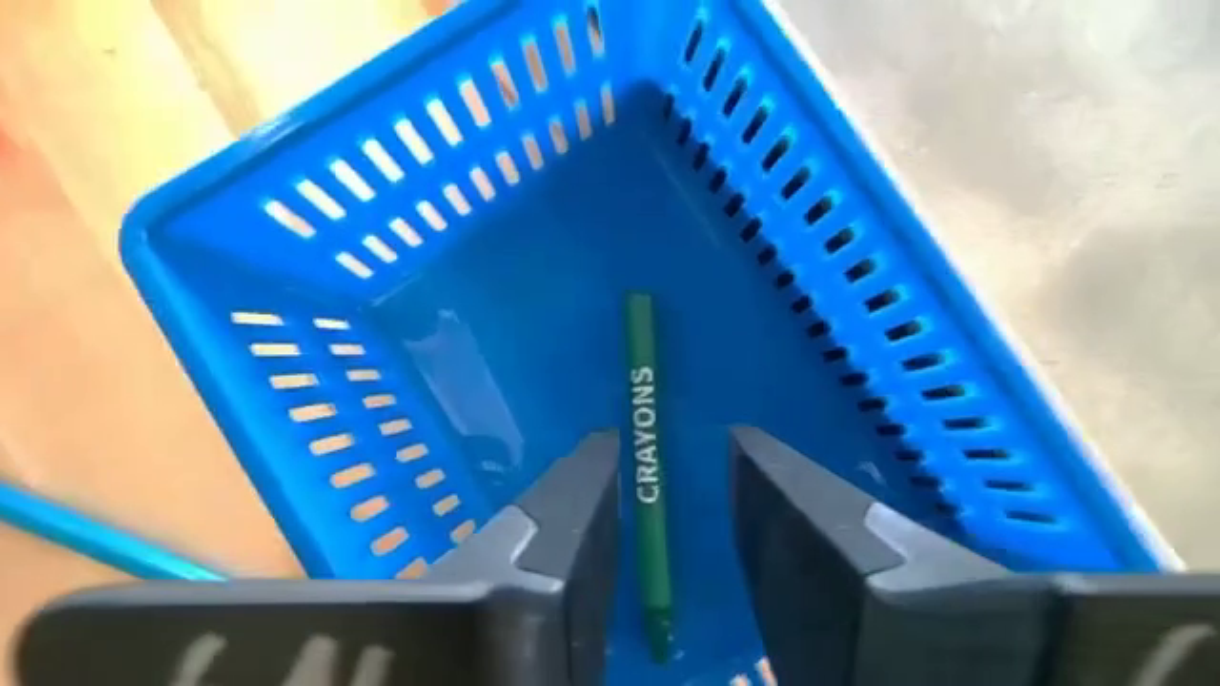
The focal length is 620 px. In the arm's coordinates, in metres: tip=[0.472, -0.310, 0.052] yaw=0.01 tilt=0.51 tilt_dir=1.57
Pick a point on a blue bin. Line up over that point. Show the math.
Blue bin: pixel (915, 412)
Spot straight below the gripper: (665, 446)
Offset right in the image ~ 0.050 m
Offset up in the image ~ 0.006 m
Image right, in the arm's axes = (cos(yaw), sin(yaw)) = (cos(0.01), sin(0.01)) = (1.000, 0.010)
Image up, in the arm's axes = (-sin(yaw), cos(yaw)) = (-0.010, 1.000)
Move = offset right * image right + offset up * image up = 0.050 * (1.000, 0.010) + 0.006 * (-0.010, 1.000) = (0.050, 0.007) m
New position = tip + move = (0.472, -0.310) + (0.050, 0.007) = (0.522, -0.303) m
Distance to move = sqrt(0.050**2 + 0.007**2) = 0.050 m
Lined up before moving (within 0.02 m)? 0.050 >= 0.02, so no
